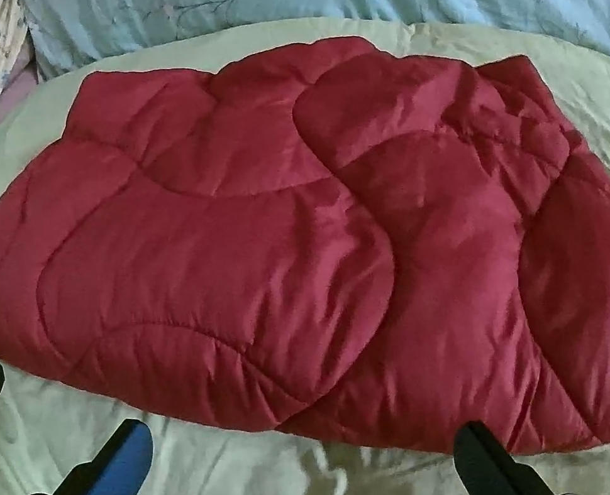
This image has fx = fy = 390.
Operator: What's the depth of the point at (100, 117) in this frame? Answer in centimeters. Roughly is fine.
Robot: 32 centimeters.
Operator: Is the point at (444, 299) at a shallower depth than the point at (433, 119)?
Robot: Yes.
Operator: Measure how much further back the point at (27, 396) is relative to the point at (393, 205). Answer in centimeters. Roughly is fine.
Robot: 5 centimeters.
